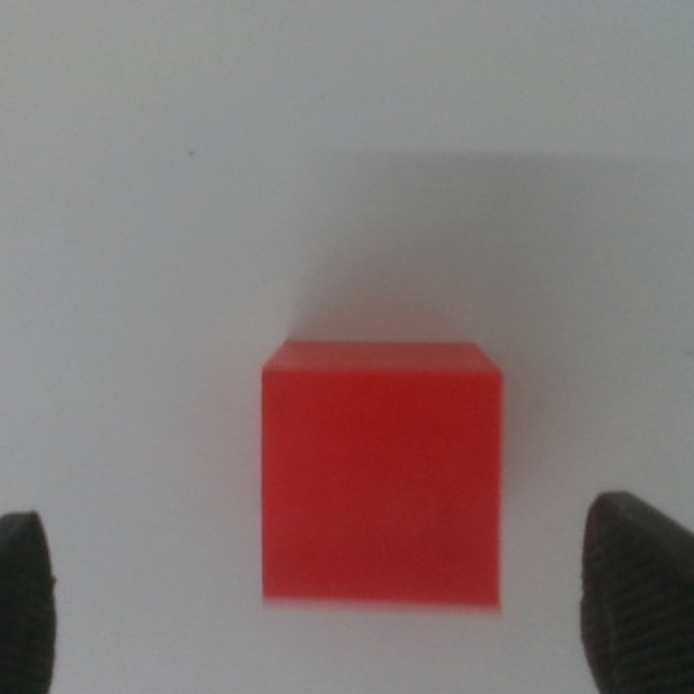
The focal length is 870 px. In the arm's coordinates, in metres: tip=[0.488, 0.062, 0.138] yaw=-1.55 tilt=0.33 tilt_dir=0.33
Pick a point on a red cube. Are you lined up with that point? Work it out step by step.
Red cube: at (382, 473)
Where the gripper would land: (352, 476)
Error right in the image ~ 0.006 m
Error up in the image ~ 0.001 m
Image right, in the arm's axes = (cos(yaw), sin(yaw)) = (cos(-1.55), sin(-1.55)) = (0.021, -1.000)
Image up, in the arm's axes = (-sin(yaw), cos(yaw)) = (1.000, 0.021)
Move = error right * image right + error up * image up = 0.006 * (0.021, -1.000) + 0.001 * (1.000, 0.021) = (0.001, -0.006) m
Goal = tip + move = (0.488, 0.062) + (0.001, -0.006) = (0.489, 0.056) m
Distance to move = sqrt(0.001**2 + (-0.006)**2) = 0.006 m
Lined up (within 0.02 m)? 0.006 < 0.02, so yes
